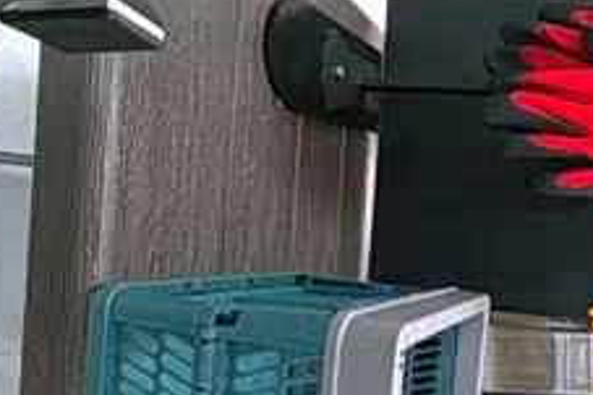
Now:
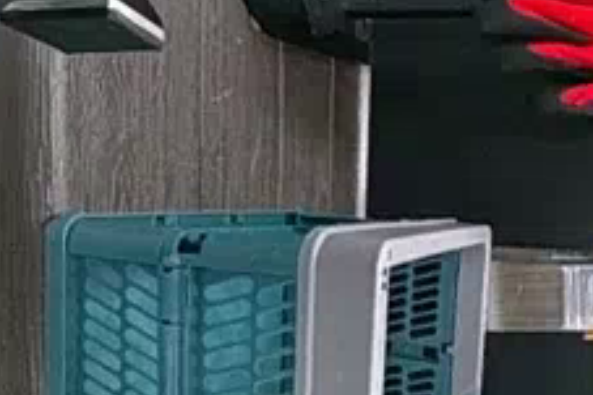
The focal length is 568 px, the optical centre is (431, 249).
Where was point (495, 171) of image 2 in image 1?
[492, 238]
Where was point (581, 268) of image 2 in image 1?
[572, 336]
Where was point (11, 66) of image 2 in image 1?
[71, 152]
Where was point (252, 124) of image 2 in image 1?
[270, 193]
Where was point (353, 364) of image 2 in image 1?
out of view
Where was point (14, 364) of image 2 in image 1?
out of view
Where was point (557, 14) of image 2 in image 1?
[555, 109]
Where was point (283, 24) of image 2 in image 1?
[301, 99]
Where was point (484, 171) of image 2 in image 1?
[482, 237]
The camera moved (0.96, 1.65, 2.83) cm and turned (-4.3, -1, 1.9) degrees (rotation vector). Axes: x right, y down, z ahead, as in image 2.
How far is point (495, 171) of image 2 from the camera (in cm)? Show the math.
In image 1: (492, 238)
Lens distortion: small
Without the rotation = (492, 238) rotated by (4.3, 1, -1.9) degrees = (501, 193)
Parallax in y = 193 − 171 = 22 px
Pixels from centre = 193 − 249 = -56 px
Depth = (focal length × move down − pixels from centre × move ahead) ÷ parallax = (568 × 1.65 − (-56) × 2.83) ÷ 22 = (937.2 − (-158.48)) ÷ 22 = 1095.68 ÷ 22 = 49.8 cm
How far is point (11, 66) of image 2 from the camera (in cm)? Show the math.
In image 1: (71, 152)
Lens distortion: small
Without the rotation = (71, 152) rotated by (4.3, 1, -1.9) degrees = (76, 121)
Parallax in x = 76 − 11 = 65 px
Pixels from centre = 76 − 431 = -355 px
Depth = (focal length × move right − pixels from centre × move ahead) ÷ parallax = (568 × 0.96 − (-355) × 2.83) ÷ 65 = (545.28 − (-1004.65)) ÷ 65 = 1549.93 ÷ 65 = 23.8 cm
